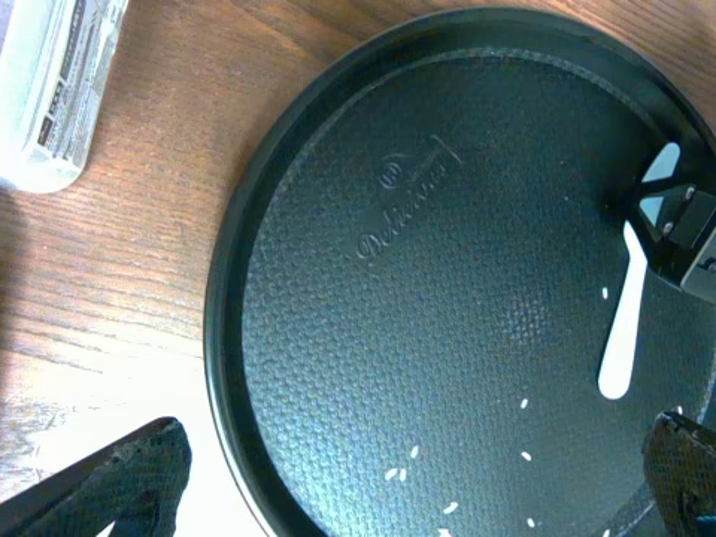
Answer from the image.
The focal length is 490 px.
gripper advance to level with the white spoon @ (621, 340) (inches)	7.7
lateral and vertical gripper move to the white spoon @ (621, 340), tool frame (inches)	5.3 to the right, 4.3 down
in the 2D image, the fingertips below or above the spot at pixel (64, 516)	above
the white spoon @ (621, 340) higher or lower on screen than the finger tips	higher
